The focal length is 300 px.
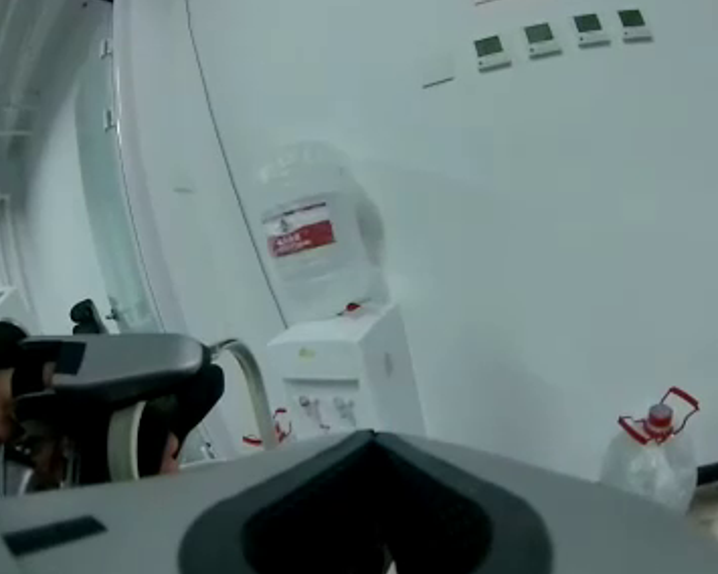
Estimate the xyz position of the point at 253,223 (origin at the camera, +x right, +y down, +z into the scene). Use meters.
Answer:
(-0.371, -0.223, 1.046)

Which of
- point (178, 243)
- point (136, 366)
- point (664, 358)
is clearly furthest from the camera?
point (178, 243)

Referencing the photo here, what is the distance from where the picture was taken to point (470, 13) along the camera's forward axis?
602 mm

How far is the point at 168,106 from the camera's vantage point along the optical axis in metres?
1.00

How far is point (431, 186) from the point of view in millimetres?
770

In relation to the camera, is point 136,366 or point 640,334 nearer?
point 136,366

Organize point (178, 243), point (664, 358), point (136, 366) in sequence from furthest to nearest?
point (178, 243), point (664, 358), point (136, 366)

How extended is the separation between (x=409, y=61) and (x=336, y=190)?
419 millimetres

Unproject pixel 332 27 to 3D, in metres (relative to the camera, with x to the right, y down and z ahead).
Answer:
(-0.094, -0.778, 0.760)

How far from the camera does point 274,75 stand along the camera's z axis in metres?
0.88

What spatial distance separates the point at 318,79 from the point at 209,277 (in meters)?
0.79

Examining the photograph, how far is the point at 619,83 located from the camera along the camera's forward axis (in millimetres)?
498

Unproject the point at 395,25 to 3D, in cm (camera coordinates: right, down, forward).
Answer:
(8.6, -72.5, 69.0)

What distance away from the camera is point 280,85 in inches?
34.56

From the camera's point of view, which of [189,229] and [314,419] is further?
[189,229]

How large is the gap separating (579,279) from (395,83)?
712 millimetres

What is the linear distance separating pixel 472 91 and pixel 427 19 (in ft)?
0.82

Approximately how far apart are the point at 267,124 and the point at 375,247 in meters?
0.55

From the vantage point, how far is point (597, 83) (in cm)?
52.4

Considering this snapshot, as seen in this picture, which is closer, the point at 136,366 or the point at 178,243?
the point at 136,366

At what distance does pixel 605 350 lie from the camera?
26.09 inches

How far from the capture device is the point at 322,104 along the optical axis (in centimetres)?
83.5

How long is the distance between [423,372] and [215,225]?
36.44 inches
